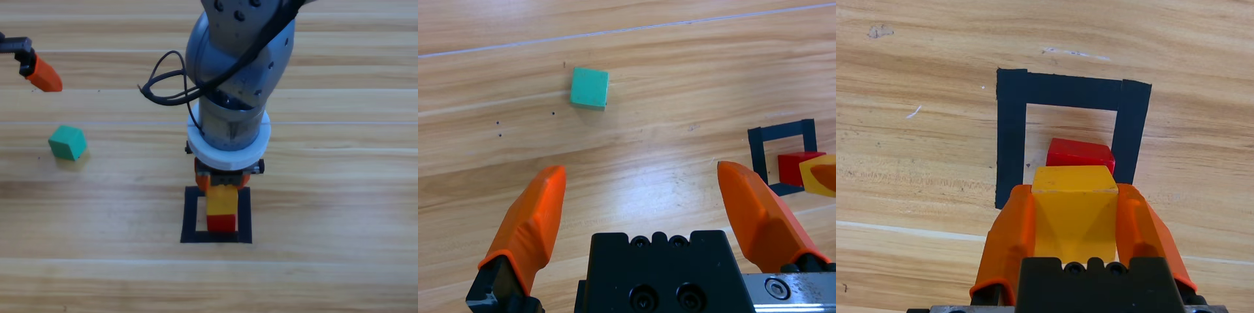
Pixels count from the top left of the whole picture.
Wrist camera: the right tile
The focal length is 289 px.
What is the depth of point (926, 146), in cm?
21.0
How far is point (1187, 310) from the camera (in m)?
0.078
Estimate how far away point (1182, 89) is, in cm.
19.0
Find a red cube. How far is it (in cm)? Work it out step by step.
Position in the image: (1079, 153)
Edges: (1047, 151), (1114, 159)
Size in pixels = sqrt((1114 - 1047)^2 + (159 - 151)^2) = 67 px
Actual size: about 4.0 cm
Depth = focal length * actual size / size in pixels = 289 * 4.0 / 67 = 17.3 cm
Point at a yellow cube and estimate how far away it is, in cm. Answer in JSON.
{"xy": [1074, 211], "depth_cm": 13.7}
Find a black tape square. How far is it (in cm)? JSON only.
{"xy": [1011, 129], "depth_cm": 20.3}
